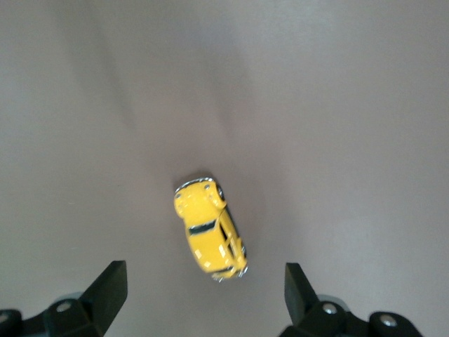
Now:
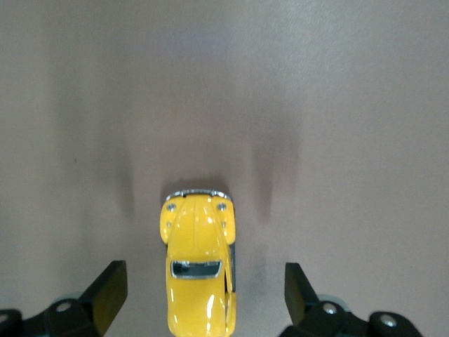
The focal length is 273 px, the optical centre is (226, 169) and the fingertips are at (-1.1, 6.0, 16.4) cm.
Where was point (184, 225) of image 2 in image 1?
[189, 204]
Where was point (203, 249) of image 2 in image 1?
[203, 215]
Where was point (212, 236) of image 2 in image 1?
[206, 206]
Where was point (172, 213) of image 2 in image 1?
[180, 199]
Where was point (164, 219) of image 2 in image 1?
[176, 204]
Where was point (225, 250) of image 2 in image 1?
[216, 212]
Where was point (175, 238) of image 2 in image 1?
[186, 213]
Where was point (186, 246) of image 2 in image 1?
[192, 215]
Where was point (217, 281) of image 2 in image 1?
[216, 231]
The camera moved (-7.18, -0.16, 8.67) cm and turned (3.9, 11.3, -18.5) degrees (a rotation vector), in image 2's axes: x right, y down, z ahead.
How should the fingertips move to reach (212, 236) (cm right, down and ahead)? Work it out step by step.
Match in image 1: (206, 206)
Lens distortion: small
Without the rotation = (206, 206) rotated by (-3.9, -11.3, 18.5) degrees = (136, 209)
Parallax in x = 136 - 212 = -76 px
Pixels from centre = 136 - 226 = -90 px
Depth = (focal length * move right - pixels from centre * move ahead) / parallax = (273 * (-7.18) - (-90) * 8.67) / (-76) = (-1960.14 - (-780.3)) / (-76) = -1179.84 / (-76) = 15.5 cm
Right of the camera = (x - centre x) * depth / focal length = (212 - 226) * 15.5 / 273 = -0.8 cm
Down from the camera = (y - centre y) * depth / focal length = (236 - 169) * 15.5 / 273 = 3.8 cm
Offset = (right, down, depth) - fingertips = (-0.8, 3.8, 15.5) - (-1.1, 6.0, 16.4) = (0.3, -2.2, -0.9) cm
If I closed now, would that point be between the fingertips? no
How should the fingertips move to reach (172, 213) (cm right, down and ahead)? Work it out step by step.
Match in image 1: (180, 199)
Lens distortion: small
Without the rotation = (180, 199) rotated by (-3.9, -11.3, 18.5) degrees = (111, 194)
Parallax in x = 111 - 172 = -61 px
Pixels from centre = 111 - 226 = -115 px
Depth = (focal length * move right - pixels from centre * move ahead) / parallax = (273 * (-7.18) - (-115) * 8.67) / (-61) = (-1960.14 - (-997.05)) / (-61) = -963.09 / (-61) = 15.8 cm
Right of the camera = (x - centre x) * depth / focal length = (172 - 226) * 15.8 / 273 = -3.1 cm
Down from the camera = (y - centre y) * depth / focal length = (213 - 169) * 15.8 / 273 = 2.5 cm
Offset = (right, down, depth) - fingertips = (-3.1, 2.5, 15.8) - (-1.1, 6.0, 16.4) = (-2.0, -3.5, -0.6) cm
If I closed now, would that point be between the fingertips? no
